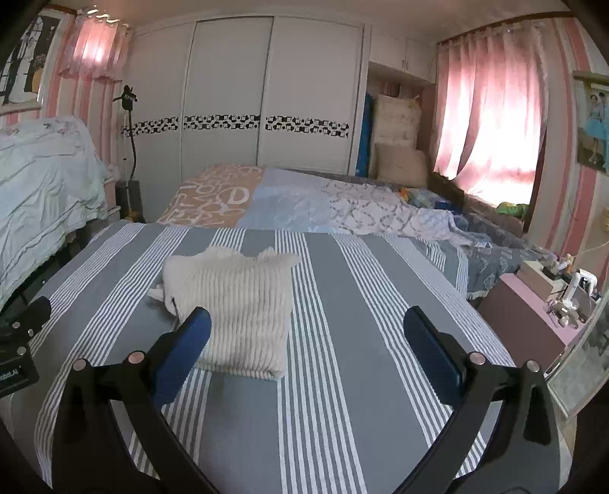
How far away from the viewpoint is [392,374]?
286 mm

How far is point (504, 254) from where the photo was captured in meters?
0.824

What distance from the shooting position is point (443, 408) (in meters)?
0.221

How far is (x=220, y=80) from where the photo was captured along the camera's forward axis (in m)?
2.012

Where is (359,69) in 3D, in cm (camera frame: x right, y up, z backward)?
(60.9, 192.3, -202.1)

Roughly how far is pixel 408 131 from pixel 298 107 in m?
1.314

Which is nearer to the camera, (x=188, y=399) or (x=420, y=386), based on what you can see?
(x=188, y=399)

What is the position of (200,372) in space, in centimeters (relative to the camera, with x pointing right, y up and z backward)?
(-14.0, -17.3, -25.8)

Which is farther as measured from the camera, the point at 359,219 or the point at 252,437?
the point at 359,219

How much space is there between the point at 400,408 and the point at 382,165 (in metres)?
2.576

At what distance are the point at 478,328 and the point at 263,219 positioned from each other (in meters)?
1.069

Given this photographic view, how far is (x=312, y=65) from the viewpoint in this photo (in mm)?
1995

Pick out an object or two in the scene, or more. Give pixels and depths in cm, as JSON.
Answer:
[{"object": "cream ribbed sweater", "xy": [232, 304], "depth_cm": 31.0}, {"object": "patterned quilt", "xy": [304, 205], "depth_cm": 131.3}, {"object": "white sliding wardrobe", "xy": [243, 95], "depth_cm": 212.0}]

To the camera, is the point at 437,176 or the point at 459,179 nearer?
the point at 459,179

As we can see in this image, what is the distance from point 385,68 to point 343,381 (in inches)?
116.88

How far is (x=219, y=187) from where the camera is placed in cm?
150.6

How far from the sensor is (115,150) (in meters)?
2.127

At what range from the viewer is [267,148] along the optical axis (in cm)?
238.0
